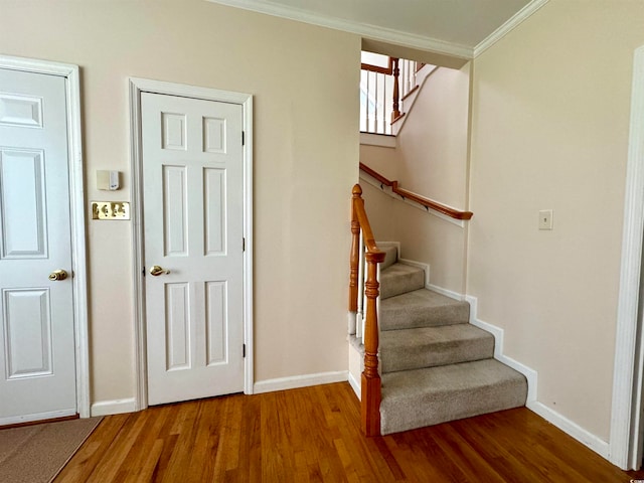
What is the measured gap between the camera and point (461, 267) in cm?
234

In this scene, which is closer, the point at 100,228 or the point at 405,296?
the point at 100,228

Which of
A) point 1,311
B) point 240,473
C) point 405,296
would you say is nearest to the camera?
point 240,473

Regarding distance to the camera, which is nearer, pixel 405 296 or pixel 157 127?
pixel 157 127

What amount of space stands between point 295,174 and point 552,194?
163cm

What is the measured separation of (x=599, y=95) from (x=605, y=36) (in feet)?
0.95

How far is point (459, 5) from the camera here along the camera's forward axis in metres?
1.78

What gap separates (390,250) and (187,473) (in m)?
2.53

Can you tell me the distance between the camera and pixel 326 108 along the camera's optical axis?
1964 millimetres

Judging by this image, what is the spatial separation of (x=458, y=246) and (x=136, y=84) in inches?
103

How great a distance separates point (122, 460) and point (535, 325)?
249 centimetres

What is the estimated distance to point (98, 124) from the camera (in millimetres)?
1616

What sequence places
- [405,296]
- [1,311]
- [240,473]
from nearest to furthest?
[240,473] → [1,311] → [405,296]

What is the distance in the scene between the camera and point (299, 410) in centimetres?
175

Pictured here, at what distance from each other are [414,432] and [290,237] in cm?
142

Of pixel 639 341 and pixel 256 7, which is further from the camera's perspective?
pixel 256 7

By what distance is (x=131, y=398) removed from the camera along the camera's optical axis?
1725 mm

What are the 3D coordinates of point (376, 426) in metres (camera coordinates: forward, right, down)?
(1.55, 0.31, 1.05)

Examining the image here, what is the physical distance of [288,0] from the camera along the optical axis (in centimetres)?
177

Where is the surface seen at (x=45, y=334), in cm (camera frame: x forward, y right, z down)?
(162, -165, 56)

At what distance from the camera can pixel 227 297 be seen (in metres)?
1.86

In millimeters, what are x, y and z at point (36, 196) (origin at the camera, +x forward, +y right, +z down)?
(1575, -1652, -259)

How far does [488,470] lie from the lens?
52.6 inches
